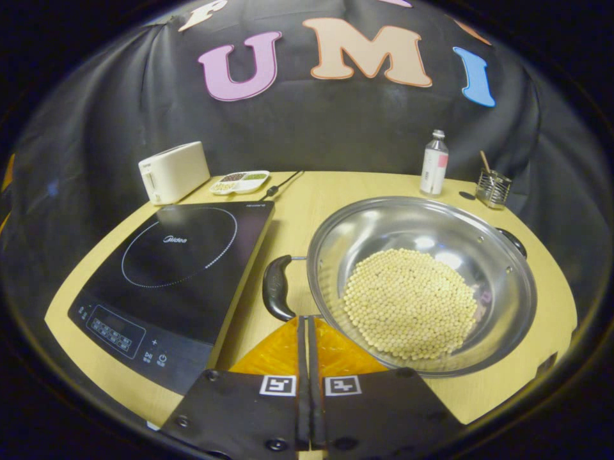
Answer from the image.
range to the wooden table near (337, 191) (inches) = 20.0
pixel of the bottle = (434, 163)
the pot near (421, 284) camera range (inches) = 8.8
